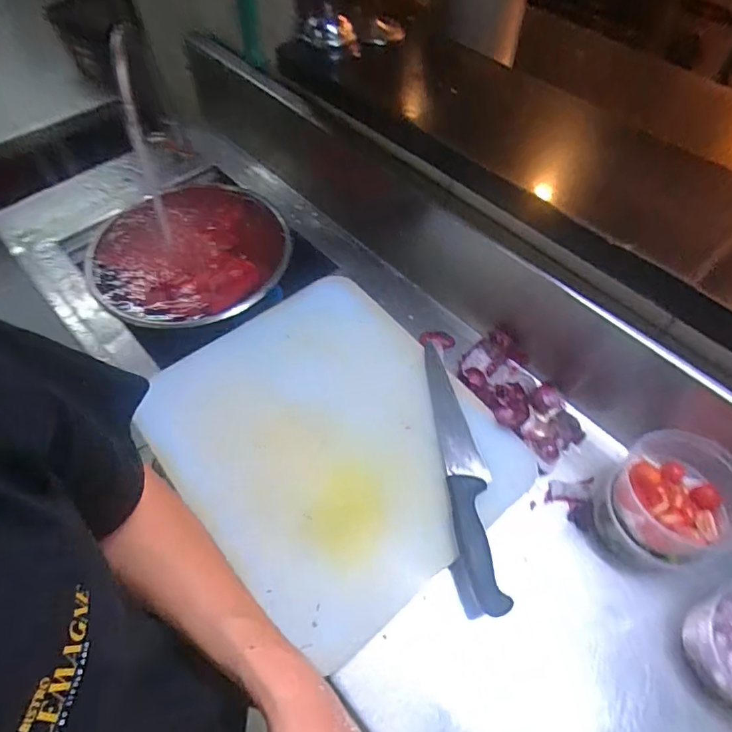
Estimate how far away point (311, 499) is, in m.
0.562
